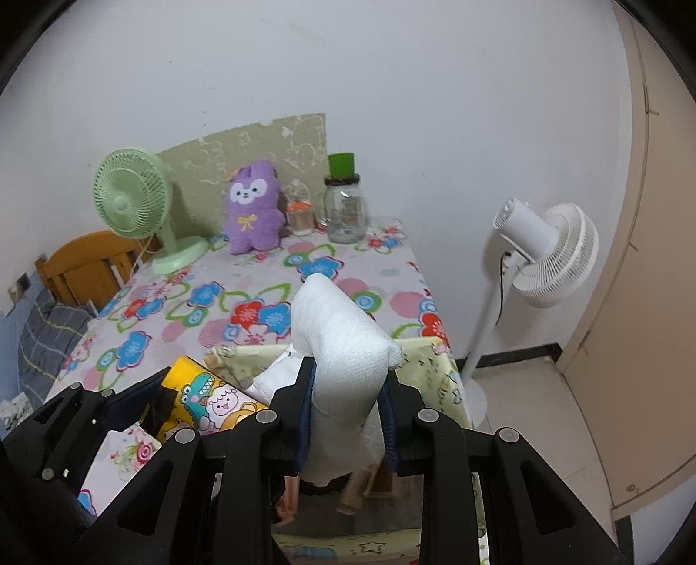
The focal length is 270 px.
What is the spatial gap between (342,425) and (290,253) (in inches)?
19.01

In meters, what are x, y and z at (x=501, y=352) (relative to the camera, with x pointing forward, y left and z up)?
(1.051, -0.701, -0.246)

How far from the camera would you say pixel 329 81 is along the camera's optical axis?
0.46 meters

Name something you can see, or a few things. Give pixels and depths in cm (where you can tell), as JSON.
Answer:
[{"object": "wooden chair", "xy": [83, 265]}, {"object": "box", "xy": [440, 370], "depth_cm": 18.3}, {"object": "white folded cloth", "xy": [344, 343], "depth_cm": 9.7}, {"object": "white floor fan", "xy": [544, 257], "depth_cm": 50.2}]

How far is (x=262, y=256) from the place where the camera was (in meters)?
0.55

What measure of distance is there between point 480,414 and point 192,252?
110.7 cm

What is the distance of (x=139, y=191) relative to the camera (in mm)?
384

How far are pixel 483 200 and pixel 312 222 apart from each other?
0.46 metres

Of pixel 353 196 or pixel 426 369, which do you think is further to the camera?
pixel 353 196

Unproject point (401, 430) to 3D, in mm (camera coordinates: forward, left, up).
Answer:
(72, -17, -40)

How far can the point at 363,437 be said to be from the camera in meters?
0.10

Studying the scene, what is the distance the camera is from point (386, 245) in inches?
21.25

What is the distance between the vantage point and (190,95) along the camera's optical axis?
1.438 ft

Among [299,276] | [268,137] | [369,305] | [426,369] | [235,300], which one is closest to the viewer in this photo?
[426,369]

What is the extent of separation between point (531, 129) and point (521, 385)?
103.7 cm

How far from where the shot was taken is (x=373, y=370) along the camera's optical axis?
3.61 inches

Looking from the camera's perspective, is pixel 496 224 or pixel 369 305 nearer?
pixel 369 305

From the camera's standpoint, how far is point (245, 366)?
8.35 inches
